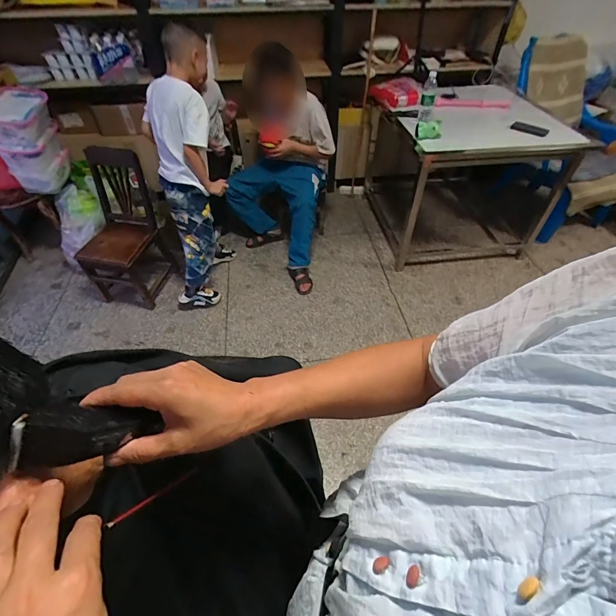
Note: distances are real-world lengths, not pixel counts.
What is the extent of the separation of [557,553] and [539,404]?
0.250ft

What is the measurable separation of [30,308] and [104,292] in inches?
14.82

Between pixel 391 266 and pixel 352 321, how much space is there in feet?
1.681

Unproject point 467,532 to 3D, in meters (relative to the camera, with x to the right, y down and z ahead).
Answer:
(0.084, 0.118, 0.182)

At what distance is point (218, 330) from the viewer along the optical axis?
5.578ft

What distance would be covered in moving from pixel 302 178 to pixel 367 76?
0.938 metres

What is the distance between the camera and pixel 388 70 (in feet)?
7.674

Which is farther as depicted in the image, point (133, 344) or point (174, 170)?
point (133, 344)

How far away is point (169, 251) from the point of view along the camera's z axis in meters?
1.859

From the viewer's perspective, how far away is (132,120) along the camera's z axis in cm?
211.0

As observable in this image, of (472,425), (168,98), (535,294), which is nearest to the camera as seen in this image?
(472,425)

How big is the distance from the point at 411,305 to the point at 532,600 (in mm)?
1752

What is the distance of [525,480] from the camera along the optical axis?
0.174m

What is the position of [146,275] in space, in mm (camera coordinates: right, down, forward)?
(-872, -174, 1876)

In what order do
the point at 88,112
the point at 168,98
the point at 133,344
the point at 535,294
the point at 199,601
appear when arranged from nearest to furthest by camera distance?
the point at 535,294 < the point at 199,601 < the point at 168,98 < the point at 133,344 < the point at 88,112

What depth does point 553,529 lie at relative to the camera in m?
0.149

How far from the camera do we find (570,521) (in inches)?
5.71

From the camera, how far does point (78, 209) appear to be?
1.848 meters

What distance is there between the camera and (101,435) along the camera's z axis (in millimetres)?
262

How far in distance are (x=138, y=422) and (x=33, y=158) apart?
2.024m

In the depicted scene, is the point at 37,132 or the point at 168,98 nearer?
the point at 168,98

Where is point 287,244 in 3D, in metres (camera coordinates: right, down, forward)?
(-0.129, -0.390, 2.129)

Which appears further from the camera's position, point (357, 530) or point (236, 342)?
point (236, 342)
